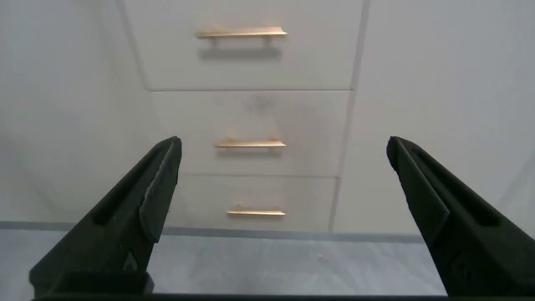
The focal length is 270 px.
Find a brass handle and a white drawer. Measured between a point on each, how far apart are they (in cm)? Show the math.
Brass handle: pixel (261, 32), depth: about 46.7 cm
White drawer: pixel (302, 61), depth: about 50.8 cm
Difference across the image: about 8.4 cm
Depth difference = 50.8 - 46.7 = 4.1 cm
Straight-line distance = sqrt(difference across the image^2 + depth difference^2) = sqrt(8.4^2 + 4.1^2) = 9.3 cm
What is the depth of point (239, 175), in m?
0.701
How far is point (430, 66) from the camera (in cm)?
50.6
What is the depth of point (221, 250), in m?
0.812
